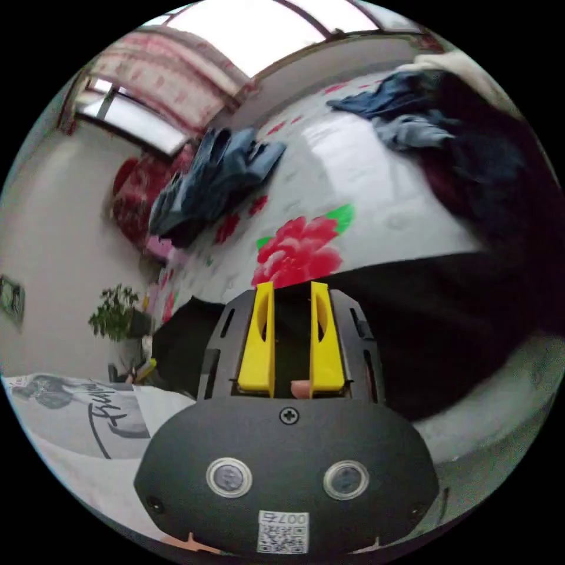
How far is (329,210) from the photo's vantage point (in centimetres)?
29.4

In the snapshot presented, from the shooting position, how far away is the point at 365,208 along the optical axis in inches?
9.67

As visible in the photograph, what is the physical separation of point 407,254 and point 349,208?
0.450ft

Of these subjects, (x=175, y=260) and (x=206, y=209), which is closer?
(x=206, y=209)

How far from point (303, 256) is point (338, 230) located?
0.079 m

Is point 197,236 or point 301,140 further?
point 197,236

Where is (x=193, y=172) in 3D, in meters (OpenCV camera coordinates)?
(-0.299, -0.386, 0.423)

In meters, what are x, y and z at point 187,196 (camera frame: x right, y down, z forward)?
(-0.341, -0.328, 0.477)

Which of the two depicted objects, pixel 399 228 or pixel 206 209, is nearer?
pixel 399 228

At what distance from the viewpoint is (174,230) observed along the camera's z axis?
0.729 m

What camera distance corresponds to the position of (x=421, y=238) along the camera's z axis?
176 mm

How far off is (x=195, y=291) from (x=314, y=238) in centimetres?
49.4

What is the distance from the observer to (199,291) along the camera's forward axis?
1.786ft

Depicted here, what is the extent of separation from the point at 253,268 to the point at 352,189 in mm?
275

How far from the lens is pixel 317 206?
1.041ft

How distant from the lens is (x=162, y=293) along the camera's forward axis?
37.44 inches

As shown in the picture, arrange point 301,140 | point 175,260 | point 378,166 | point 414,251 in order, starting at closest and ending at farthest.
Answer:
1. point 414,251
2. point 378,166
3. point 301,140
4. point 175,260

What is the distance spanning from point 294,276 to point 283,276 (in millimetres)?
27

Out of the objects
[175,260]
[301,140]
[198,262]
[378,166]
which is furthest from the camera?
[175,260]

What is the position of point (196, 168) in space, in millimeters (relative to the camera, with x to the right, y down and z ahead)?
(-280, -389, 406)

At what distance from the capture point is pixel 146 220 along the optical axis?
1.038 meters

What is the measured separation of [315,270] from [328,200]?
0.156 metres

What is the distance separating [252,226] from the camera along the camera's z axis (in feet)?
1.483
